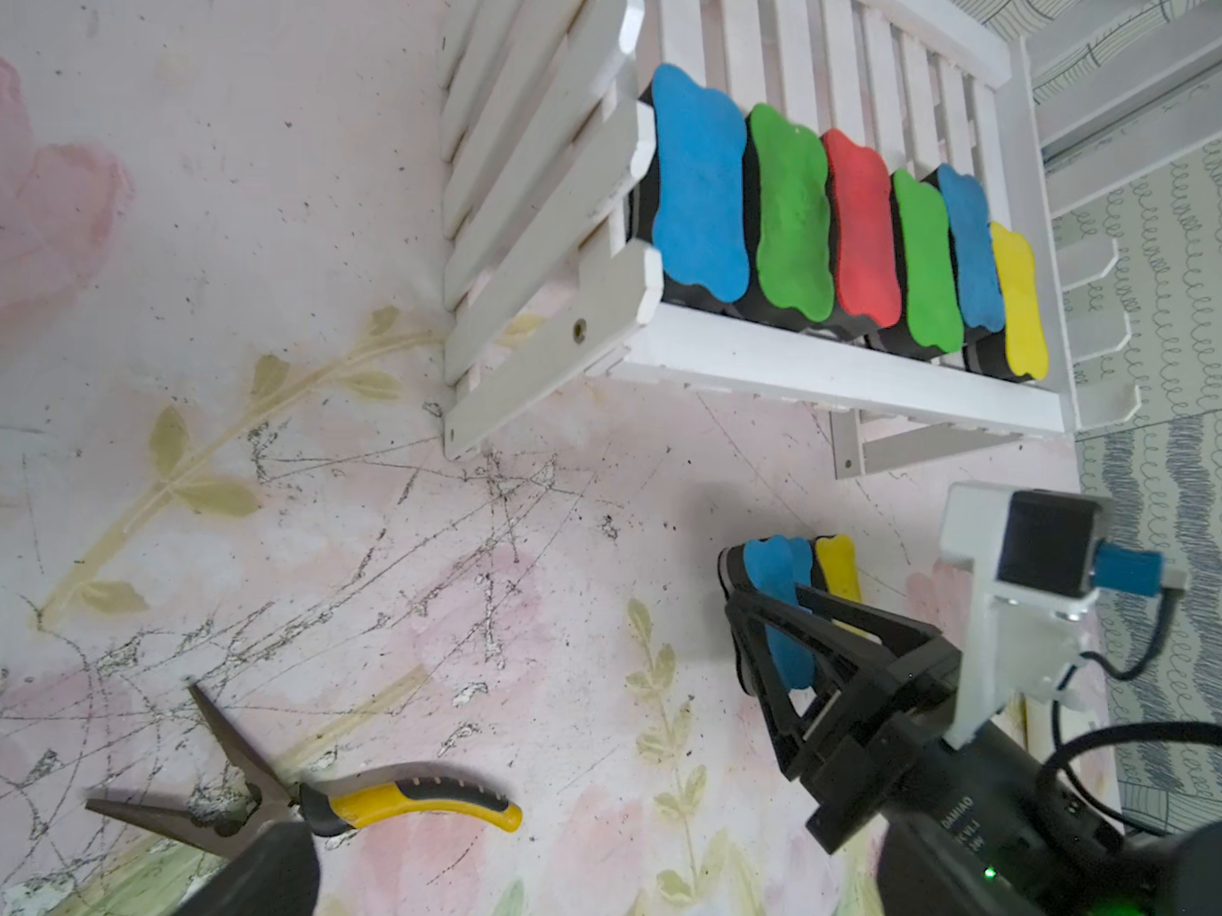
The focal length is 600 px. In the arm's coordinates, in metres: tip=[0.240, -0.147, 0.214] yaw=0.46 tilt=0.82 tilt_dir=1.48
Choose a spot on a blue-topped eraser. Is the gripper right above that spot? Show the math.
Blue-topped eraser: pixel (702, 126)
Spot straight below the gripper: (379, 726)
Error right in the picture ≈ 0.061 m
Error up in the picture ≈ 0.184 m
Picture right, in the arm's axes = (cos(yaw), sin(yaw)) = (cos(0.46), sin(0.46)) = (0.896, 0.444)
Picture up, in the arm's axes = (-sin(yaw), cos(yaw)) = (-0.444, 0.896)
Move = error right × picture right + error up × picture up = 0.061 × (0.896, 0.444) + 0.184 × (-0.444, 0.896) = (-0.027, 0.192) m
New position = tip + move = (0.240, -0.147) + (-0.027, 0.192) = (0.213, 0.045) m
Length of the move = √((-0.027)² + 0.192²) = 0.194 m
Lined up (within 0.02 m)? 0.194 ≥ 0.02, so no
